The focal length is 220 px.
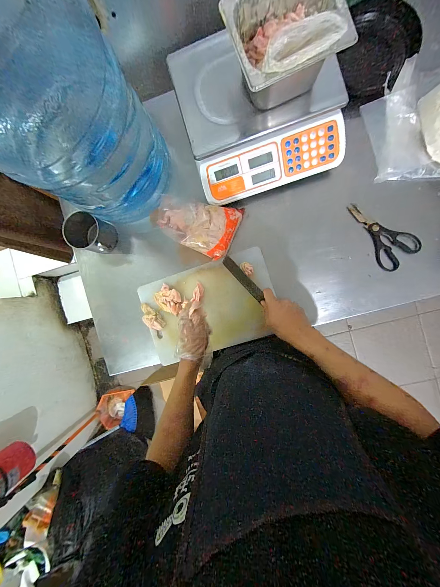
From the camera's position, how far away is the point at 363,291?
1.793 ft

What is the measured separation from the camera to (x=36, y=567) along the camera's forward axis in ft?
3.225

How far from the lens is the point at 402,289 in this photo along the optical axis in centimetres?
53.7

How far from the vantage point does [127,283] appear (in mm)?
624

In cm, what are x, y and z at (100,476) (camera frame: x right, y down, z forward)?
(-69.3, 105.9, 126.2)

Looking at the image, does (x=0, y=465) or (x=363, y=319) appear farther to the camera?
(x=363, y=319)

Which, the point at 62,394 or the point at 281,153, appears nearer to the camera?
the point at 281,153

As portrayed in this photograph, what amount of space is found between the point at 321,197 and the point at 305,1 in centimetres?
32.7

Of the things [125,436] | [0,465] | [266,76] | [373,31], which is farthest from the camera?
[125,436]

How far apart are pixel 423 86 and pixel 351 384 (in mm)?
660

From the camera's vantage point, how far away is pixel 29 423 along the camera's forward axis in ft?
3.574

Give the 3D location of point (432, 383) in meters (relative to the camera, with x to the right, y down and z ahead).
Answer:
(1.235, 0.526, 1.267)

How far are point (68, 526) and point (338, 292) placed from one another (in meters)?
1.645

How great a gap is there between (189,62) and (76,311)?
1488 millimetres

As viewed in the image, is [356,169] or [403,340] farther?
[403,340]

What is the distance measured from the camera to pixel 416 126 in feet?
1.595

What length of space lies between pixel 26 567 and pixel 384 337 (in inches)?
84.20

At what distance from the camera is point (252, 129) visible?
0.490 meters

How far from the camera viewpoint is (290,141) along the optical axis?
18.58 inches

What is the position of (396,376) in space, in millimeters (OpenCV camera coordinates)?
(1079, 510, 1333)

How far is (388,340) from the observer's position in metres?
1.322

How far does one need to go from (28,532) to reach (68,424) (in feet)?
1.412

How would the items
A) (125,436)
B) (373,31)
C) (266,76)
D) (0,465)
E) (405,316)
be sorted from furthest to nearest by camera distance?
(125,436), (405,316), (0,465), (373,31), (266,76)
